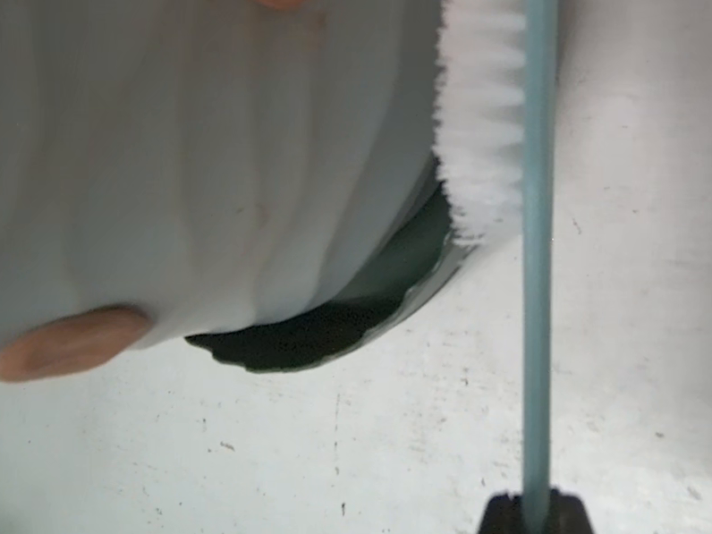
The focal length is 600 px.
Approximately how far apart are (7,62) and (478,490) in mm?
152

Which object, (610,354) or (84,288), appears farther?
(610,354)

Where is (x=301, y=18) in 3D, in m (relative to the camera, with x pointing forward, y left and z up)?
(0.122, 0.010, 0.046)

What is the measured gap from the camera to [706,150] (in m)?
0.127

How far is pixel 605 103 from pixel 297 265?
8.6cm

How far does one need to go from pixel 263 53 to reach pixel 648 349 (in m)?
0.110

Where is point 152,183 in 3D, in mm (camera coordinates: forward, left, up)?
(115, 33, 14)

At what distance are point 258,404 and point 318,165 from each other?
0.145 meters

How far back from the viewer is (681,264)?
0.442 ft

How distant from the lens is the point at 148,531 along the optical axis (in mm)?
327

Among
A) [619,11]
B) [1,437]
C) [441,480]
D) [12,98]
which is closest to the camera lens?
[12,98]

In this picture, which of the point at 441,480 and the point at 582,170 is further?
the point at 441,480

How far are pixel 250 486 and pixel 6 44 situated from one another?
205 millimetres

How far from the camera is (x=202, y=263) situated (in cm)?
13.0

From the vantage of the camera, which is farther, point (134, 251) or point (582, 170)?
point (582, 170)

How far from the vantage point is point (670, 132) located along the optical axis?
133 mm

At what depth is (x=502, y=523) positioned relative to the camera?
0.088 metres

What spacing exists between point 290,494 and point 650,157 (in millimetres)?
180

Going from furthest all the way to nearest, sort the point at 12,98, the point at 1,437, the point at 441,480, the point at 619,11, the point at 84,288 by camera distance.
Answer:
the point at 1,437
the point at 441,480
the point at 619,11
the point at 84,288
the point at 12,98

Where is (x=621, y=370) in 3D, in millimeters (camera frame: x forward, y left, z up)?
(149, -69, -26)

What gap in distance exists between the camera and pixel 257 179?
0.127 meters

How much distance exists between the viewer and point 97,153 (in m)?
0.108

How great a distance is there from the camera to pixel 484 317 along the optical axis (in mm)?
179
